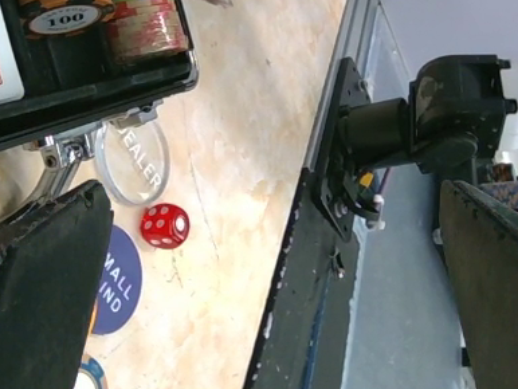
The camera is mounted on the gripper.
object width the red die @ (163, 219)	23 mm
